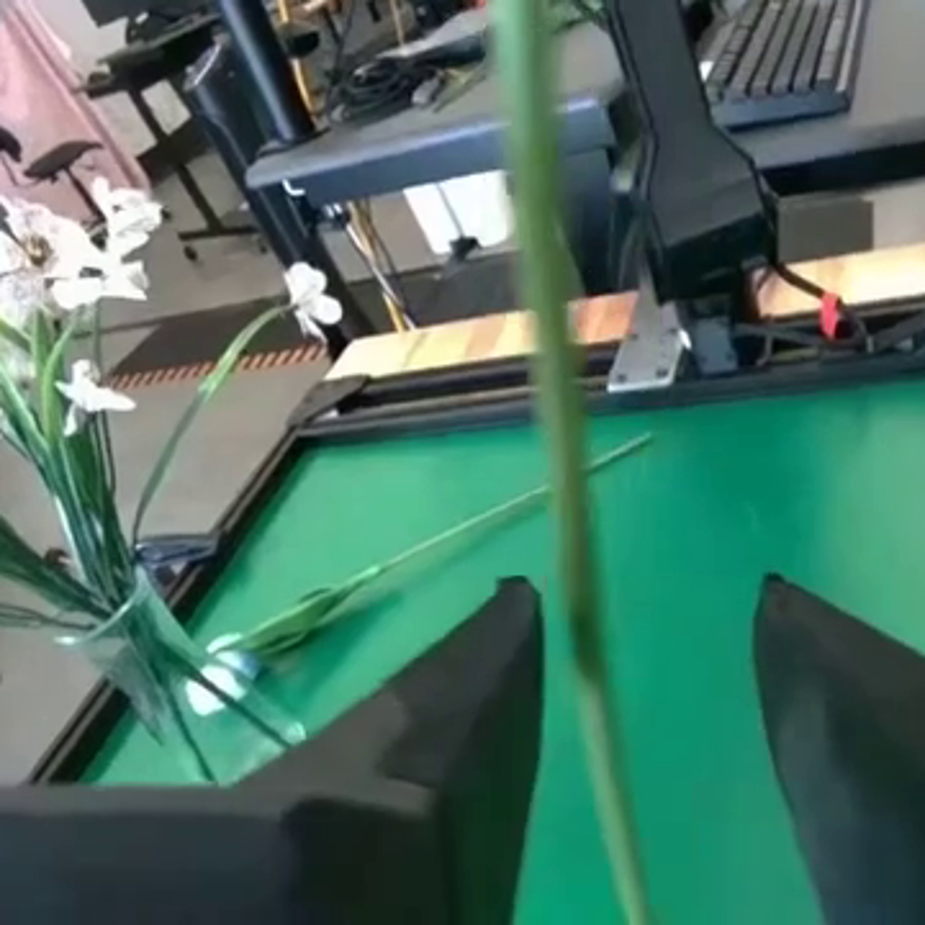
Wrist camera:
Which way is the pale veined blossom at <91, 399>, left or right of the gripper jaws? Left.
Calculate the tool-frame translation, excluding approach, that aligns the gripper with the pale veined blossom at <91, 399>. Left 7.4 inches, down 0.9 inches.
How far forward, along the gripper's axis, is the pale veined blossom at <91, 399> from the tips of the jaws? 7.7 inches.
